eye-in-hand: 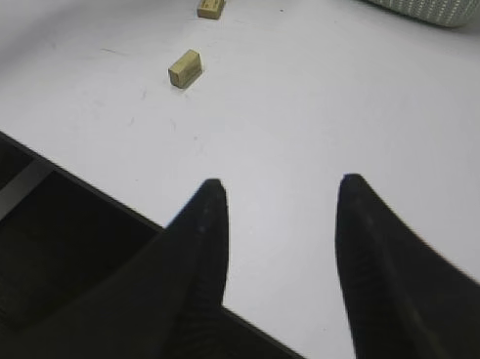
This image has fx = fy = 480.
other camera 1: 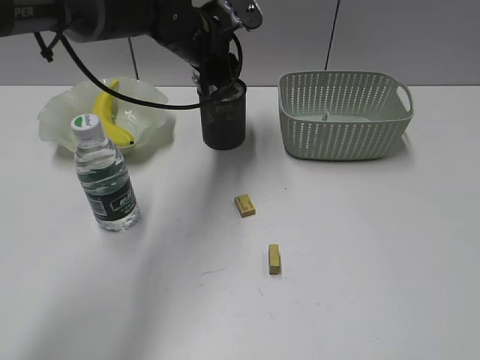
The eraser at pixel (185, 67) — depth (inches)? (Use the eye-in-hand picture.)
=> 17.0 inches.
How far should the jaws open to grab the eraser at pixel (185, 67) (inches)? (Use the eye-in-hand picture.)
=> 1.4 inches.
